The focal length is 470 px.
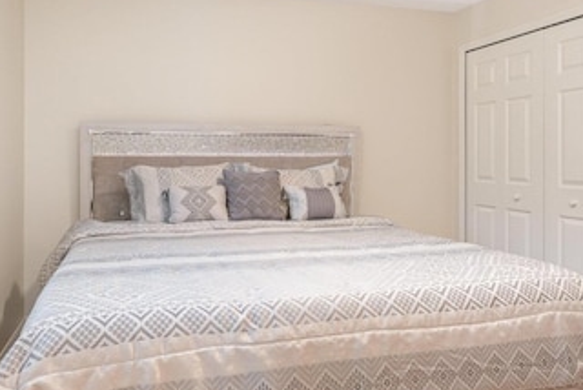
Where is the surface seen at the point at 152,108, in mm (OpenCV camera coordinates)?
(-997, -617, 3211)

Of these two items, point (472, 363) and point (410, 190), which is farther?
point (410, 190)

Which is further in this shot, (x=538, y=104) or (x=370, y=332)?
(x=538, y=104)

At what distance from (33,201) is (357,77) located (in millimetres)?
2580

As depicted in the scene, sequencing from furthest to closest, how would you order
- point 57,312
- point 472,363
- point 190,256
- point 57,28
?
point 57,28
point 190,256
point 472,363
point 57,312

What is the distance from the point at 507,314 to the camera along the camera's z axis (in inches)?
60.1

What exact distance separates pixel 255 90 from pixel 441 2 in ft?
5.47

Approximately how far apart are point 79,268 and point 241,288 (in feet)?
1.95

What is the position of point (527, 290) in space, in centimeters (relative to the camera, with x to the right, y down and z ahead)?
(72, 29, 158)

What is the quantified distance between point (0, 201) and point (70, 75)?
3.37 ft

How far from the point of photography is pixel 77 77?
3050 millimetres

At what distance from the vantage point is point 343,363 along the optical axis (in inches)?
52.5

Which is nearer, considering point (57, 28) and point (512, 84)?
point (57, 28)

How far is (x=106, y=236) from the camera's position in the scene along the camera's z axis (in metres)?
2.32

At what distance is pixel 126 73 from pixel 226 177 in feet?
3.41

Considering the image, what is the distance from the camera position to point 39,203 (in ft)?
9.97

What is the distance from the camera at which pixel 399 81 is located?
3930 mm

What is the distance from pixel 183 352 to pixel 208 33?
2657 millimetres

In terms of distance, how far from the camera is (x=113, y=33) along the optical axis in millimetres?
3102

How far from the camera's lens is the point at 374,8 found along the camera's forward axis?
150 inches

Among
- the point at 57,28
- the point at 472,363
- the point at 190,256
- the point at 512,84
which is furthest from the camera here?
the point at 512,84

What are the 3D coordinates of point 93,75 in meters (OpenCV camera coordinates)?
(-1.37, -0.83, 3.08)

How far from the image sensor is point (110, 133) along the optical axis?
3.05 m
